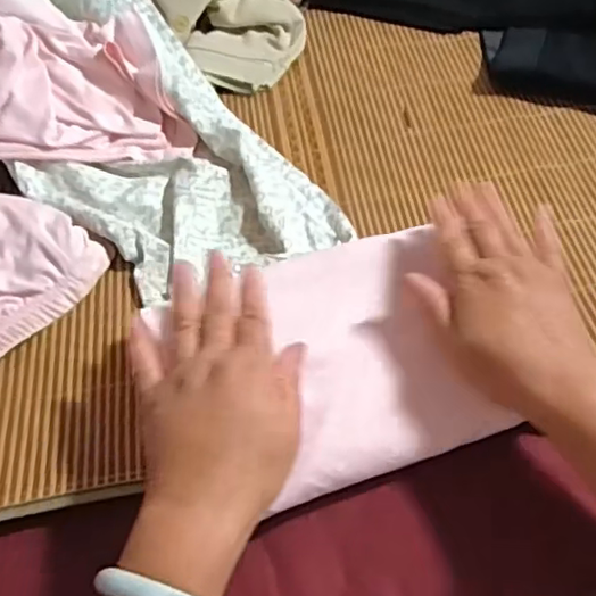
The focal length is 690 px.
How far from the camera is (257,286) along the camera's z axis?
1.546 ft

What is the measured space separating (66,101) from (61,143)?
0.185ft

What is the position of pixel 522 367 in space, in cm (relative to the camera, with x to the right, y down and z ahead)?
(13.2, 4.0, 39.3)

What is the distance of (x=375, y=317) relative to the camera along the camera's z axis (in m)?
0.486

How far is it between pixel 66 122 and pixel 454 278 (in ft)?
1.270

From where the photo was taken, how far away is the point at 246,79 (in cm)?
69.1

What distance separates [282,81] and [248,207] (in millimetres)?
179

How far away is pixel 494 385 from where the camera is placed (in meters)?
0.407

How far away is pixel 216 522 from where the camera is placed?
37.0 cm

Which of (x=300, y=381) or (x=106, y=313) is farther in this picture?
(x=106, y=313)

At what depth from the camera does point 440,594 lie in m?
0.435

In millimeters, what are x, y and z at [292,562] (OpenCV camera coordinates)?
(-1, 165, 445)

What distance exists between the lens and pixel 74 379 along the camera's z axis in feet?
1.735

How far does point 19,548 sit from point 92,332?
157 mm

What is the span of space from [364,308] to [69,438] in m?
0.220

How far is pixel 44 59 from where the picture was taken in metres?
0.653

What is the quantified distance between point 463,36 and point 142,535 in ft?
1.946

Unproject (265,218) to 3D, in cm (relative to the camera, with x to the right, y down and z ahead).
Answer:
(-2.4, -6.6, 56.9)

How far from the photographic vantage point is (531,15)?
0.699m
